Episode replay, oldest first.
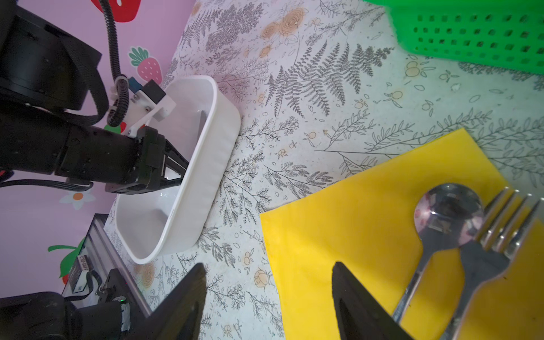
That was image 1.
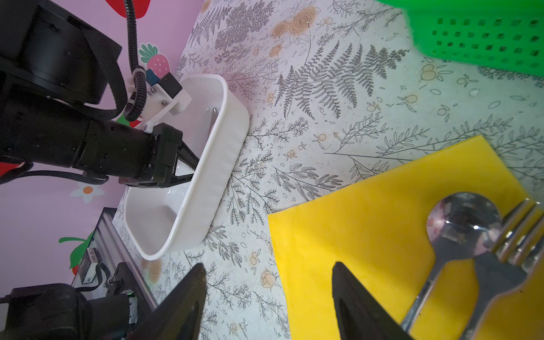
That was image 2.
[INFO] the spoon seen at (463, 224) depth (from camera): 13 cm.
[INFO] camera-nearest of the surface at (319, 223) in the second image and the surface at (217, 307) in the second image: The surface at (319, 223) in the second image.
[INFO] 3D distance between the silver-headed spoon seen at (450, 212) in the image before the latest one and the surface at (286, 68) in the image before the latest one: 24 cm.
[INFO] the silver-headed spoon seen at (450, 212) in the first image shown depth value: 13 cm.
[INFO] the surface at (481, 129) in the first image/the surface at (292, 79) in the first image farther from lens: The surface at (292, 79) in the first image.
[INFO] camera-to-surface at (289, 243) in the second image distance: 20 cm.
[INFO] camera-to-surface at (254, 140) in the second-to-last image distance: 27 cm.
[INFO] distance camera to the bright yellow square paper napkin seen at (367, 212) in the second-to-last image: 17 cm.
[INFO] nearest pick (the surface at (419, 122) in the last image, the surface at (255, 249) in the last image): The surface at (419, 122) in the last image.
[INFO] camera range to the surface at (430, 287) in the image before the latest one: 14 cm.
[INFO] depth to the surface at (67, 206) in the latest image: 47 cm.
